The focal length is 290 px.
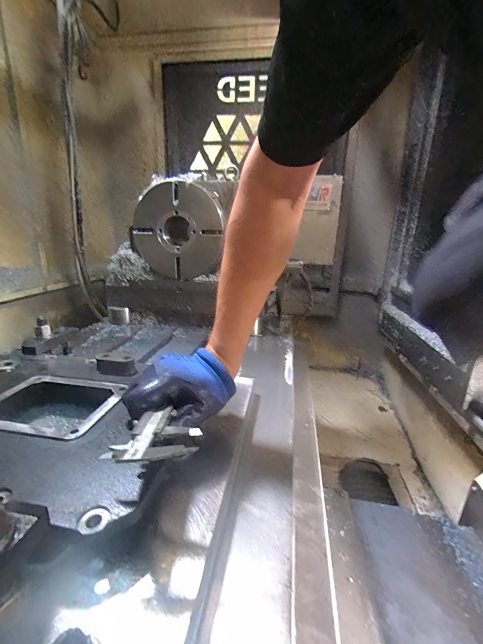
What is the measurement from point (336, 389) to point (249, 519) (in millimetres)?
1303

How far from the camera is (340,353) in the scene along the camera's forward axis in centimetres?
159.7

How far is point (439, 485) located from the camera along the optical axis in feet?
3.18

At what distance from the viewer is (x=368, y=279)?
147.0cm

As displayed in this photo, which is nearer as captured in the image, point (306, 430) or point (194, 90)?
point (306, 430)

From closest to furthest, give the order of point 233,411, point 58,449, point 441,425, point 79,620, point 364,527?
point 79,620
point 58,449
point 233,411
point 364,527
point 441,425

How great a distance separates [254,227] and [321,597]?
40.7 cm

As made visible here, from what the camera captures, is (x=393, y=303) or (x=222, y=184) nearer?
(x=222, y=184)

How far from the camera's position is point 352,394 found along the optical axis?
1.47 meters

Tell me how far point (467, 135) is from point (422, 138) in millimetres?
209

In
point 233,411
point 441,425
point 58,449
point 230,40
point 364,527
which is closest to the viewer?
point 58,449

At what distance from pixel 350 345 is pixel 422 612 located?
1170mm

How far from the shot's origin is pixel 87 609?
0.649 ft

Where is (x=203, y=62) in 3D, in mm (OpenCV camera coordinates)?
(-164, -1132, 1286)

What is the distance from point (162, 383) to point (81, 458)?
0.327 feet

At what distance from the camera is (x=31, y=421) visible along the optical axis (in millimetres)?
381

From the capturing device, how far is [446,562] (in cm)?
61.6

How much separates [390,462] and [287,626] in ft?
3.54

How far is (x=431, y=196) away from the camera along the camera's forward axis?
1118mm

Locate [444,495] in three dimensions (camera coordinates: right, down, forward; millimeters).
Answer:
(642, 549, 934)

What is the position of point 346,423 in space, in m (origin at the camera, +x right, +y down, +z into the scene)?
(0.461, 0.446, 1.299)

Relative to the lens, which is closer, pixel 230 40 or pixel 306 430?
pixel 306 430

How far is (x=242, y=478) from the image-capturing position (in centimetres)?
34.7
